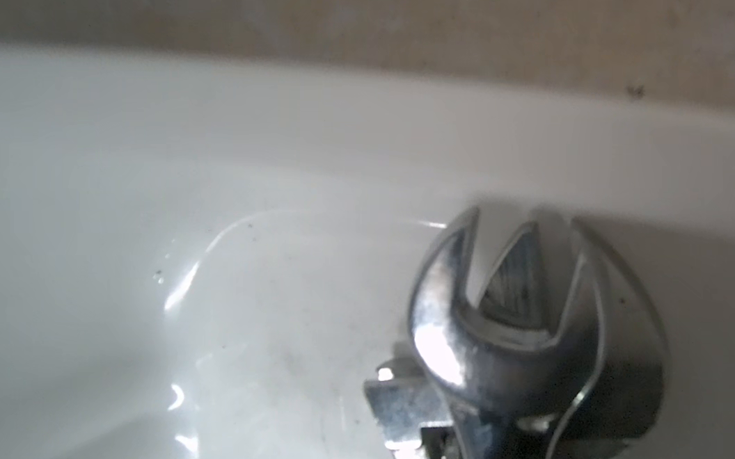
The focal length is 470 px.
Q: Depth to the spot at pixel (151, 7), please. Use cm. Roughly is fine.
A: Maybe 11 cm.
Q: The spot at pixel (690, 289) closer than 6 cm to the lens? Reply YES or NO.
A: NO
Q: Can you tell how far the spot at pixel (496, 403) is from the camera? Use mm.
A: The depth is 69 mm.
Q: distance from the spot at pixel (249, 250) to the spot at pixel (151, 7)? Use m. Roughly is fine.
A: approx 0.05 m
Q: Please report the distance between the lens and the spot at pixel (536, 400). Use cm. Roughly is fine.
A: Maybe 7 cm.
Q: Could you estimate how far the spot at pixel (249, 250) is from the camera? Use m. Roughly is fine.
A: That's 0.11 m.
